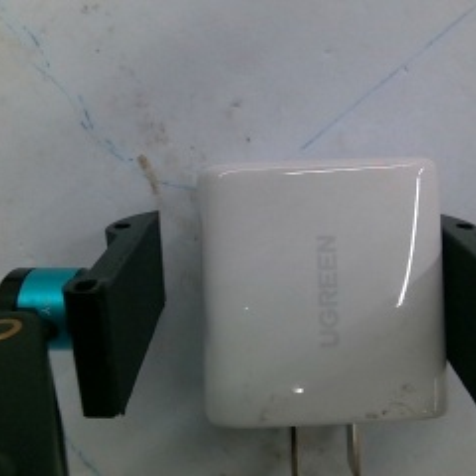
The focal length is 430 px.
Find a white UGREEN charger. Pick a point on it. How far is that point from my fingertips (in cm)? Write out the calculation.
Where the fingertips would meet: at (286, 266), depth ≈ 11.4 cm
White UGREEN charger: at (324, 262), depth ≈ 8.3 cm
Forward = object depth − fingertip depth = 8.3 − 11.4 = -3.1 cm
Right of the fingertips ≈ 0.5 cm
Down from the fingertips ≈ -0.3 cm
Straight-line distance = √(forward² + right² + down²) = √((-3.1)² + 0.5² + (-0.3)²) = 3.2 cm
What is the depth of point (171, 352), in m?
0.11
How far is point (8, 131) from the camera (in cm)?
10.7
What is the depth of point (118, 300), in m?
0.07
